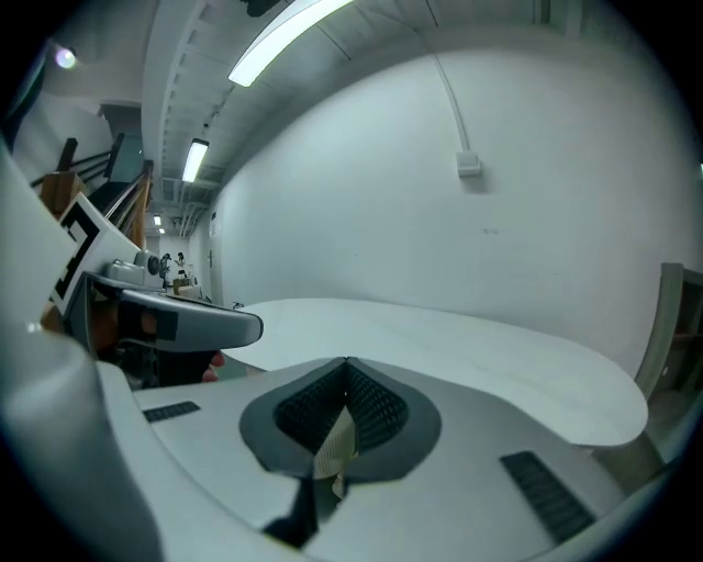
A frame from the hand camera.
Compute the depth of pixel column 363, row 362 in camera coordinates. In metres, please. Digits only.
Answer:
0.100
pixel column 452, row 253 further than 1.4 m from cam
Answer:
No.
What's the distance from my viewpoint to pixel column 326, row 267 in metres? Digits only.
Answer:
0.913
